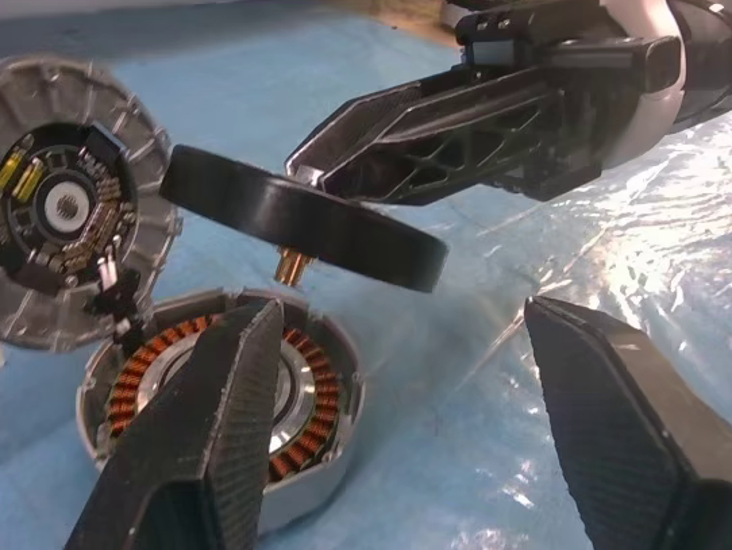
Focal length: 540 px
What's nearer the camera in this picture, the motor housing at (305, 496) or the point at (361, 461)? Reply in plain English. The motor housing at (305, 496) is closest.
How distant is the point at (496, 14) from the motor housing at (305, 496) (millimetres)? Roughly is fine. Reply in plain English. approx 160 mm
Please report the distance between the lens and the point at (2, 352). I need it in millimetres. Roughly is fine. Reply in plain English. Around 215 mm.
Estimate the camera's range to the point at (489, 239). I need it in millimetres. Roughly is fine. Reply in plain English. Roughly 319 mm from the viewpoint.
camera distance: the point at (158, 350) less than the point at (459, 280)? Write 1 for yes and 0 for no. 1
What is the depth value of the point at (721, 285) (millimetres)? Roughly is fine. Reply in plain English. About 306 mm.
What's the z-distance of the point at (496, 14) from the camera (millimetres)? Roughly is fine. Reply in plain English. About 159 mm from the camera.
